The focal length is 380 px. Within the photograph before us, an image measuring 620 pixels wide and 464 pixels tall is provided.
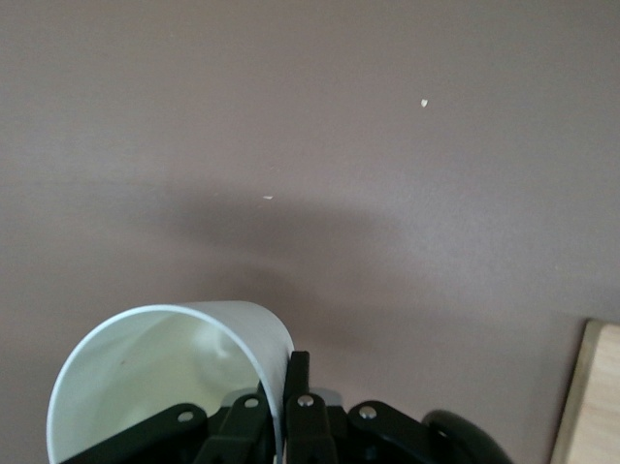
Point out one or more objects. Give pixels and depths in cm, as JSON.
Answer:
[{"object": "cup", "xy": [155, 379], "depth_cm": 16.4}]

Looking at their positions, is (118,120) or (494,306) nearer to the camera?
(494,306)

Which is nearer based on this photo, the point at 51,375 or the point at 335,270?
the point at 335,270

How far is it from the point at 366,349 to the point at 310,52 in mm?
210

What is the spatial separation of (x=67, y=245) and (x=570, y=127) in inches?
14.44

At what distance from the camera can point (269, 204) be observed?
26.7cm

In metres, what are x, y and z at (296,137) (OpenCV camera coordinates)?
(-0.009, -0.067, 0.264)

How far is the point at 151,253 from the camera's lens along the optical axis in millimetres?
278

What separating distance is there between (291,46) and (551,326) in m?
0.260

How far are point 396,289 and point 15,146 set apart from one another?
1.018ft

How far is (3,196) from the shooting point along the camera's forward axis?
0.964ft

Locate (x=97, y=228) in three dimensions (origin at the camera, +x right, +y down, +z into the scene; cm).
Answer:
(-16.1, -0.3, 28.4)

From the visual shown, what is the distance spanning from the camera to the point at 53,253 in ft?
0.946

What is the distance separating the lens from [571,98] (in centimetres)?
24.1

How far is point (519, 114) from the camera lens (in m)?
0.245

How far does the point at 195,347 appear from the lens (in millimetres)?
188

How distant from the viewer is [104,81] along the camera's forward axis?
283 mm
